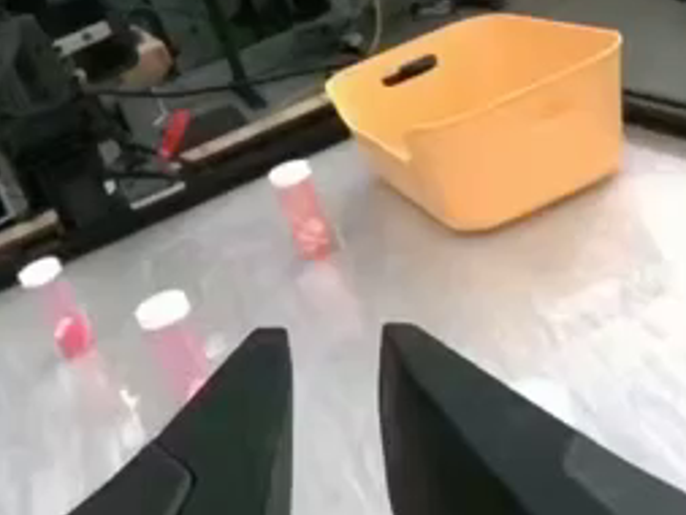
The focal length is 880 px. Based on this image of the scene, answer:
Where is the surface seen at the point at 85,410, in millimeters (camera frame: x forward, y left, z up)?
(496, 148, -87)

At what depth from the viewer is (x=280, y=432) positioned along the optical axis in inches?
3.11

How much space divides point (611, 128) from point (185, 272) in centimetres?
30.2

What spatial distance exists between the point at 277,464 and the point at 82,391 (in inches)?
18.63

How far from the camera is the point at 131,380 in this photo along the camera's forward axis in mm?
508

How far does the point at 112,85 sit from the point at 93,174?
16.0 centimetres

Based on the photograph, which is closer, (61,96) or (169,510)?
(169,510)

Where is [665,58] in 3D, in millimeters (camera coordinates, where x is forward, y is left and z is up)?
(3050, -1080, 675)

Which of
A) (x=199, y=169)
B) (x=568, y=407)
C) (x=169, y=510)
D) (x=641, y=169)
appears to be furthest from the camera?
(x=199, y=169)

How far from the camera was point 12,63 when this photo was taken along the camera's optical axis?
0.54 meters

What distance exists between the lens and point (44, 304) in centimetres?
55.4

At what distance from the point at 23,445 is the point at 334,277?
0.675 ft

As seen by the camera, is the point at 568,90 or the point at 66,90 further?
the point at 66,90

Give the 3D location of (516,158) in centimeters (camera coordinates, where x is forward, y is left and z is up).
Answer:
(50.6, -9.6, 5.6)

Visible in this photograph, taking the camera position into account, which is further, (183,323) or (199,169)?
(199,169)

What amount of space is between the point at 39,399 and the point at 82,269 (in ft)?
0.67

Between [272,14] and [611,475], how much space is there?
4.27 m

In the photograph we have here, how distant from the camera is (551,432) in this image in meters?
0.08

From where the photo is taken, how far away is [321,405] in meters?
0.43

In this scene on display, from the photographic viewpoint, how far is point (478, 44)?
2.198 ft

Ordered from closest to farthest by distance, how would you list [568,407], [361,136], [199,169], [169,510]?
[169,510] < [568,407] < [361,136] < [199,169]

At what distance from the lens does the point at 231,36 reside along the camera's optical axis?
414.7 centimetres

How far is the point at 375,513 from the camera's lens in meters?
0.35
